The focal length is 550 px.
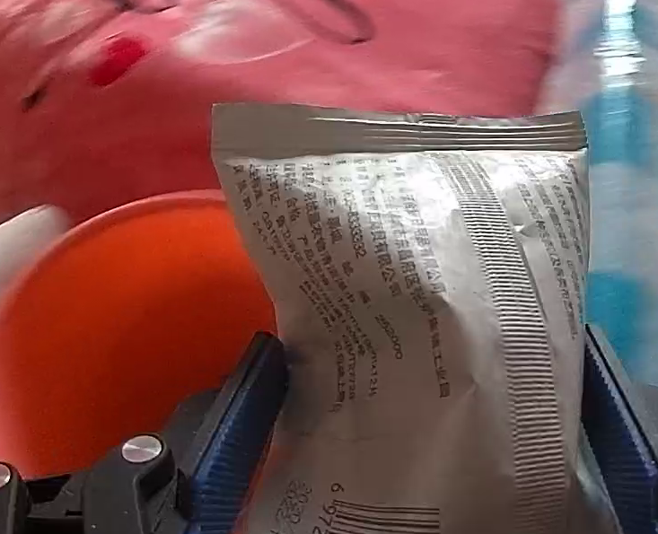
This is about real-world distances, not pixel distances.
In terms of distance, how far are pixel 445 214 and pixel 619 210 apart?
11.2 centimetres

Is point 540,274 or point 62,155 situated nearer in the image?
point 540,274

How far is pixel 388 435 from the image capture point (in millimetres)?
92

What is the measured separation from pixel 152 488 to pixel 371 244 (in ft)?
0.186

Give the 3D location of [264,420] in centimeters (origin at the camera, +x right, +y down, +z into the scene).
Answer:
(-1.3, 2.9, 10.2)

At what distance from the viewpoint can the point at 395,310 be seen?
0.095m

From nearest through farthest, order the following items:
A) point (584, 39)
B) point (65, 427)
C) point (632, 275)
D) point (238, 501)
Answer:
1. point (238, 501)
2. point (632, 275)
3. point (65, 427)
4. point (584, 39)

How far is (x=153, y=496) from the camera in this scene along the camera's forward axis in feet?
0.249

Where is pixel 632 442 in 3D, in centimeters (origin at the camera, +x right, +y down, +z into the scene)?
(4.5, 2.8, 7.2)

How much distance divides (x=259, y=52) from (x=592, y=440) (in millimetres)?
352

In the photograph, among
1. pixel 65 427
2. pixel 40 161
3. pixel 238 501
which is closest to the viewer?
pixel 238 501

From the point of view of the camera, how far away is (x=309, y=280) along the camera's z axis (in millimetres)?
106

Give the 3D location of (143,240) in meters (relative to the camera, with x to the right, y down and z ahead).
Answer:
(-0.094, -0.011, 0.266)

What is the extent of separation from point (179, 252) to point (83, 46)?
0.750 feet

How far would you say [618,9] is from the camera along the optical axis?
272mm

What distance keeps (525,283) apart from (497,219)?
1.5 centimetres

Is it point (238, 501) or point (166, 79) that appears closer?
point (238, 501)

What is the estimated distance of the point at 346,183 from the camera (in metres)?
0.110

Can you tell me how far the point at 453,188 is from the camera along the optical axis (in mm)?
109

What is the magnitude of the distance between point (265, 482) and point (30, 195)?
0.400m

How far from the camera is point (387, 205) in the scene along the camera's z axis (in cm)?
10.5

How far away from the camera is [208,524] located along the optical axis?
0.076 metres

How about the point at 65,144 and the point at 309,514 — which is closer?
the point at 309,514
